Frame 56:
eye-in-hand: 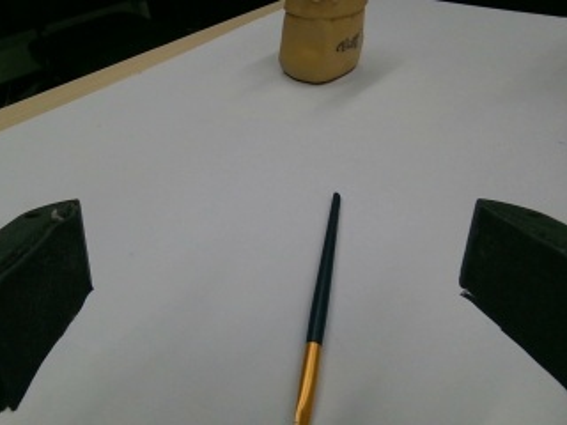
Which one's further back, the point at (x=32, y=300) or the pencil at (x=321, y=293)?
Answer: The pencil at (x=321, y=293)
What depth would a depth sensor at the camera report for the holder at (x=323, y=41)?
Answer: 35 centimeters
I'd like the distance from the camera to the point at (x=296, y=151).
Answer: 29 centimeters
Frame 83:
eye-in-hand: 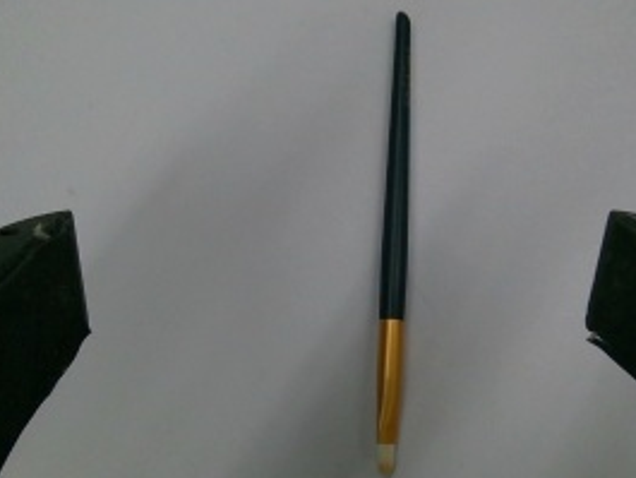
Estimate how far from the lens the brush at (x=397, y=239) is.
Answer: 17 centimeters
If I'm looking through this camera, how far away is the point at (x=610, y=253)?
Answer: 9 centimeters
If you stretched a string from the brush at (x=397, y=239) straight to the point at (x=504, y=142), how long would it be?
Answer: 5 centimeters
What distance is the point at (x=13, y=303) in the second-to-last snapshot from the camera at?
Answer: 6 centimeters
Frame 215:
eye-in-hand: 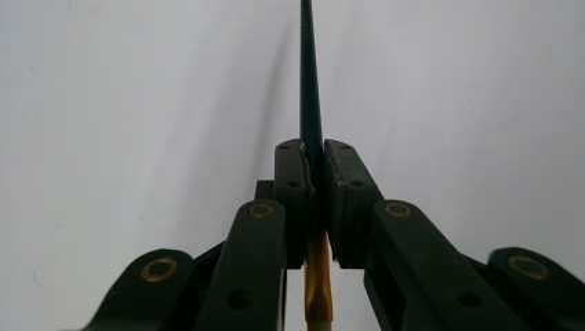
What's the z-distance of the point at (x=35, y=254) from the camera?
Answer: 21 centimeters
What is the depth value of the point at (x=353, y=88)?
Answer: 19 centimeters
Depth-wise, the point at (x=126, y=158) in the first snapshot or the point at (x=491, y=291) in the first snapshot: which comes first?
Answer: The point at (x=491, y=291) in the first snapshot
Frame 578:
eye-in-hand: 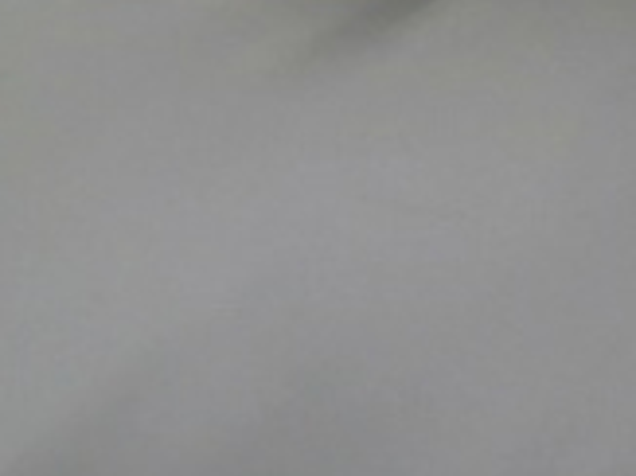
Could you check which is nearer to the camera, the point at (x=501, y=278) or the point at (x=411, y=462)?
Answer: The point at (x=411, y=462)
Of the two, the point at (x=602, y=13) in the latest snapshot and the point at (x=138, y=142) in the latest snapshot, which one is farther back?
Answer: The point at (x=602, y=13) in the latest snapshot
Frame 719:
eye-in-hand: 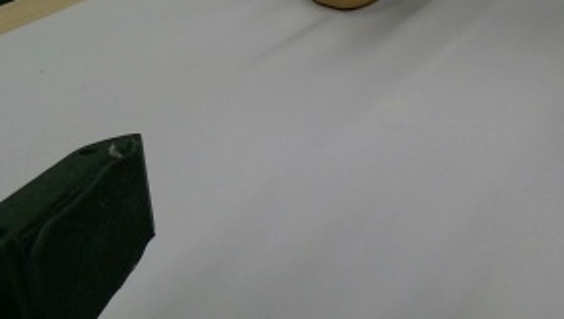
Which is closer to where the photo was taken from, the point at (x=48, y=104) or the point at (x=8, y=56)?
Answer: The point at (x=48, y=104)
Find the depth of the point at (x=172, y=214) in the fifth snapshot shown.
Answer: 20 centimeters
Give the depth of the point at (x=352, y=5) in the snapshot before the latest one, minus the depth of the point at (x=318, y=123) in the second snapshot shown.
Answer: 11 centimeters
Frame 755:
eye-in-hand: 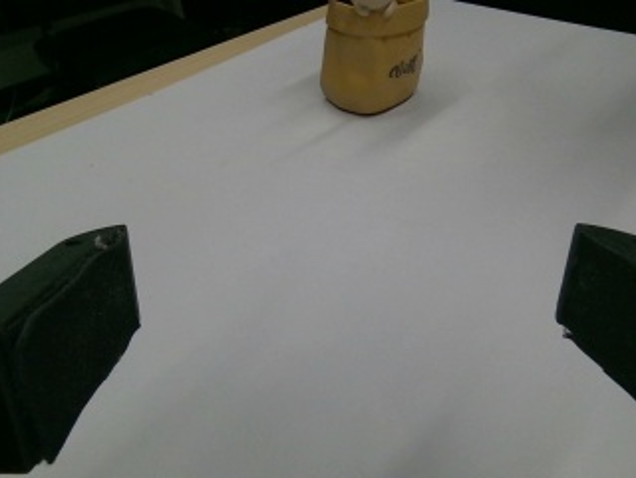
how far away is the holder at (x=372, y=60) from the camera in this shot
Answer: 31 centimeters
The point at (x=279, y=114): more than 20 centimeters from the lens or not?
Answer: Yep
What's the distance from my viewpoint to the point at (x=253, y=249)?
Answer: 24 centimeters
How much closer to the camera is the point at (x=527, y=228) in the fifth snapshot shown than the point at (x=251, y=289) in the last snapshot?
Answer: 4 centimeters
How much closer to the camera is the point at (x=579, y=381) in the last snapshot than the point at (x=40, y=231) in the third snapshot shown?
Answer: 4 centimeters
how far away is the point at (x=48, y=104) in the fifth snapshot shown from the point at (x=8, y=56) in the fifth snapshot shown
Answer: 7 centimeters
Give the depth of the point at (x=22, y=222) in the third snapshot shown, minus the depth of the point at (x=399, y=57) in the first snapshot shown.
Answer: -21 centimeters
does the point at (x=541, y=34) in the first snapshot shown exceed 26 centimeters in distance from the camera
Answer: Yep
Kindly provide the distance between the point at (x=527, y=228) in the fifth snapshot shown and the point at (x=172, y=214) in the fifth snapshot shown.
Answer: 15 centimeters
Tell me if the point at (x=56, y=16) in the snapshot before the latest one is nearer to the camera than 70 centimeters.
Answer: Yep
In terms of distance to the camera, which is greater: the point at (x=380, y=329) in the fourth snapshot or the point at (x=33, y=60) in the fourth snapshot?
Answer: The point at (x=33, y=60) in the fourth snapshot
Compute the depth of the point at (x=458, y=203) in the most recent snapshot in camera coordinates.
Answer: 26 centimeters
